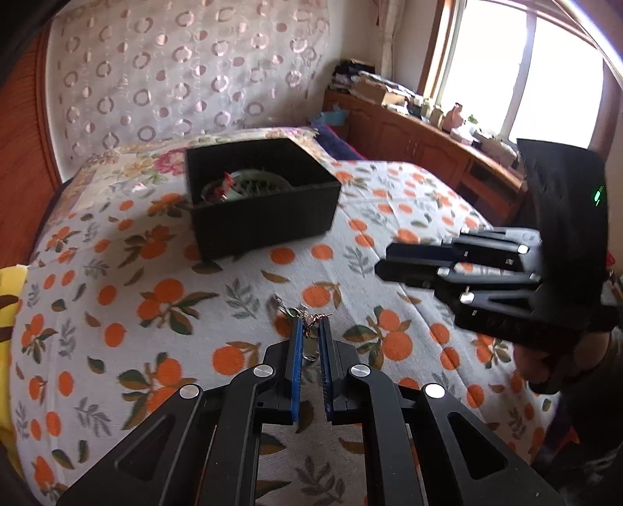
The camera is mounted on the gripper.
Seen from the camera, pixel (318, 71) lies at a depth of 1.62 metres.
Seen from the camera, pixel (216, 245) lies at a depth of 0.18 metres.
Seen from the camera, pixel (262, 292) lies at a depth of 0.18 metres.
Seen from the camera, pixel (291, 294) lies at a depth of 0.18 metres.
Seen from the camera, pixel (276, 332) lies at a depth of 0.16 metres.
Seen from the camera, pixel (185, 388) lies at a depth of 0.06 metres.
